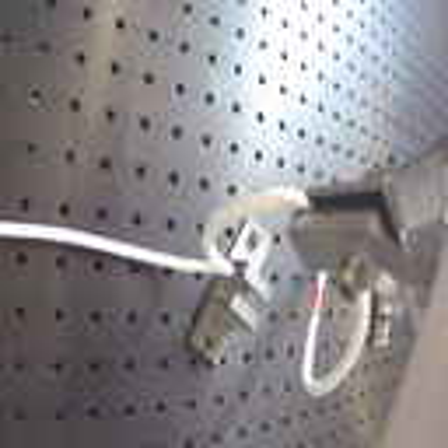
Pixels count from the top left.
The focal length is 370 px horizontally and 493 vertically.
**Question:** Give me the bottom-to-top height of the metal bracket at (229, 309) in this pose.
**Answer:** Approximately 2.9 cm

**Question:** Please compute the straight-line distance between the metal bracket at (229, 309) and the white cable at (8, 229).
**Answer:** Approximately 15.0 cm

